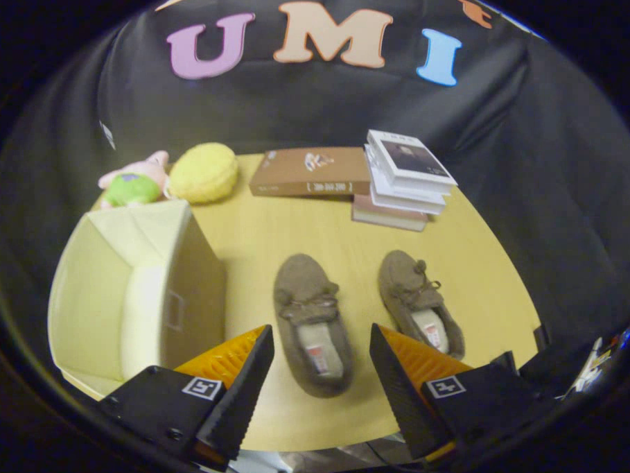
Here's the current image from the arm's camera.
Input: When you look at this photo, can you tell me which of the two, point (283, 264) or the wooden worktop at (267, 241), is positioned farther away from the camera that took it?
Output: the wooden worktop at (267, 241)
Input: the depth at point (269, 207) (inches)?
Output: ~19.3in
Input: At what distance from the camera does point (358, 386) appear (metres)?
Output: ~0.245m
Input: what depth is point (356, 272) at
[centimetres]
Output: ~38.4cm
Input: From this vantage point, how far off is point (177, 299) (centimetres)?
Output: ~18.5cm
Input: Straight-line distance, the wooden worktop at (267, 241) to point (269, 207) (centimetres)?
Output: ~10.8cm
